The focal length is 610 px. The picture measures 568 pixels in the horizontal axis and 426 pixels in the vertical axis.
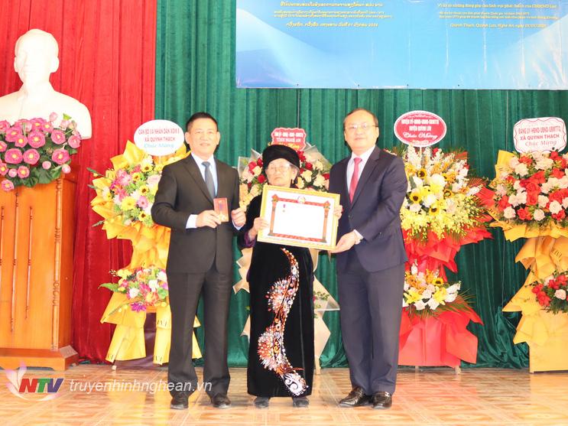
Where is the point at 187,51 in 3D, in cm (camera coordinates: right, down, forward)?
(-81, -136, 518)

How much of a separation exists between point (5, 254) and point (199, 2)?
2562 mm

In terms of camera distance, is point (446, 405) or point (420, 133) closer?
point (446, 405)

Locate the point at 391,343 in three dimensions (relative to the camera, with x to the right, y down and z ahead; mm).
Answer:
(573, 695, 3289)

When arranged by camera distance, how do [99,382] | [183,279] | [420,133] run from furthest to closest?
[420,133] > [99,382] > [183,279]

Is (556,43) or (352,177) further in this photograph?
(556,43)

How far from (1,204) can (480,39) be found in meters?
4.02

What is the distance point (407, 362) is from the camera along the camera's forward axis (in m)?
4.56

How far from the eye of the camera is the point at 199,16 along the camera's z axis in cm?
518

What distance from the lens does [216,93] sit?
17.0 feet

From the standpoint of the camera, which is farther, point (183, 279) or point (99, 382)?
point (99, 382)

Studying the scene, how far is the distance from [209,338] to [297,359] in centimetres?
48

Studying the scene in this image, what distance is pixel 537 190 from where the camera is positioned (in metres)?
4.36

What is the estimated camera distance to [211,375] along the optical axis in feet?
10.7

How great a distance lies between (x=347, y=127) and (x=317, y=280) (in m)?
1.78

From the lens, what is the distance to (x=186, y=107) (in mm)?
5143

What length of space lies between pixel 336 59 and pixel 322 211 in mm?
2289

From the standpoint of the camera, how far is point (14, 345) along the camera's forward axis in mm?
4390

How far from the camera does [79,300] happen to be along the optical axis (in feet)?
16.4

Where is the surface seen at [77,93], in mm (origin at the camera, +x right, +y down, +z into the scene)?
(-1714, -990, 5087)

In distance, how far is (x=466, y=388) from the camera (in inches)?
155

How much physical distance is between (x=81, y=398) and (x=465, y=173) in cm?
297

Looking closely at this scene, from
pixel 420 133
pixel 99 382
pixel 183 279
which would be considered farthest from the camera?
pixel 420 133
